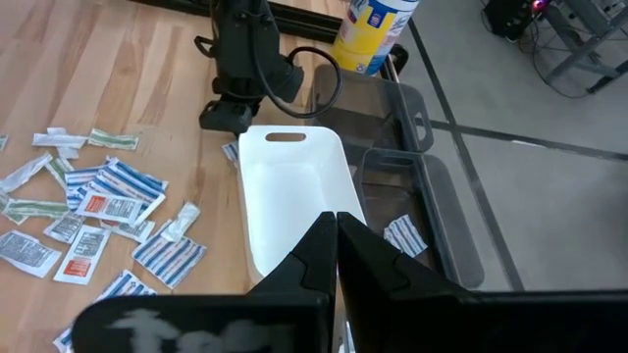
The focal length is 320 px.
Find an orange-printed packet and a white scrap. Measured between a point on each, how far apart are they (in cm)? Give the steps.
Orange-printed packet: at (75, 273), depth ~ 33.8 cm
White scrap: at (175, 230), depth ~ 39.0 cm
Offset across the image ~ 9.3 cm
Depth offset = 39.0 - 33.8 = 5.2 cm
Distance = sqrt(offset across the image**2 + depth offset**2) = sqrt(9.3**2 + 5.2**2) = 10.7 cm
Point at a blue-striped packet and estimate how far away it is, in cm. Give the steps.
Position in the image: (169, 258)
Edge pixels: (151, 237), (190, 270)
Apparent span = sqrt((190 - 151)**2 + (270 - 237)**2) = 51 px
Physical span ~ 6.1 cm
Depth = focal length * physical span / apparent span = 320 * 6.1 / 51 = 38.3 cm
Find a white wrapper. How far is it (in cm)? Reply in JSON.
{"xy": [33, 258], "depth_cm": 33.2}
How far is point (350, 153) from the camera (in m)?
0.540
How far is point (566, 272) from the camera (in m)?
1.763
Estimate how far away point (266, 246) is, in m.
0.417
